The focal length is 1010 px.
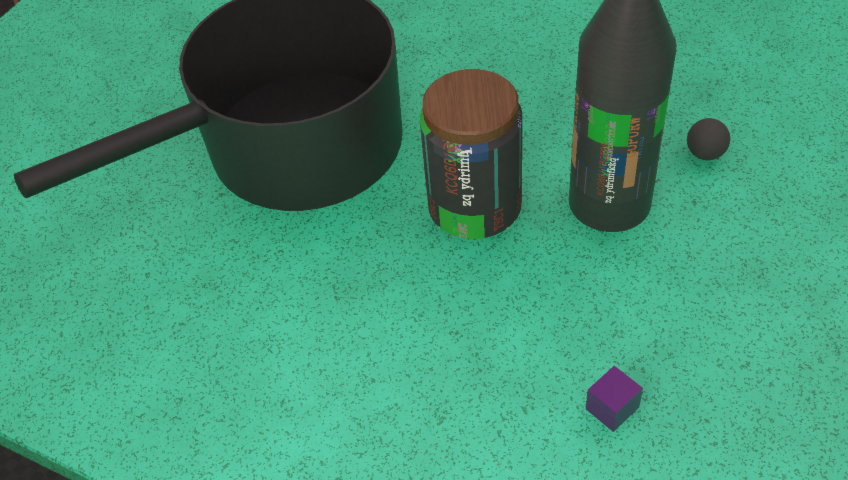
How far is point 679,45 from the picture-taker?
107.0 cm

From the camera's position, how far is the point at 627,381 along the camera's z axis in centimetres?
78.2

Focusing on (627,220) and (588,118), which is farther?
(627,220)

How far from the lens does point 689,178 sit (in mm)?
950

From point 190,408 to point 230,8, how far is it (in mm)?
396

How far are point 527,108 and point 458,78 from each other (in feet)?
0.601

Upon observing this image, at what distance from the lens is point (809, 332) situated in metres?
0.834

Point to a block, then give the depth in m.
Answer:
(613,398), 0.773 m

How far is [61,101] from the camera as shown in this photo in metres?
1.079

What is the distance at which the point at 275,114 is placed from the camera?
1038 mm

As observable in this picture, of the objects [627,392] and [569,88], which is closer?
[627,392]

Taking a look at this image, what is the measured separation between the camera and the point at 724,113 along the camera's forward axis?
100.1 cm

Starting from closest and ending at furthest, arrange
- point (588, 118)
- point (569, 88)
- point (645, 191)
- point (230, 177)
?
point (588, 118)
point (645, 191)
point (230, 177)
point (569, 88)

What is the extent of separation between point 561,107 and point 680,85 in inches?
4.93

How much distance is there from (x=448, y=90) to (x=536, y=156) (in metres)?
0.165

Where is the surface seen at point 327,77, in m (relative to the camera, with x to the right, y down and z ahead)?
(-0.102, -0.172, 1.069)

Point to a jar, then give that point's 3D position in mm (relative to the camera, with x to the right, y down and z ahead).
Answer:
(472, 152), at (40, -72, 828)

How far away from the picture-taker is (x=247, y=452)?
2.619ft

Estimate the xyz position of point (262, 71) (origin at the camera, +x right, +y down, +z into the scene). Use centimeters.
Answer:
(-16.9, -17.6, 105.6)
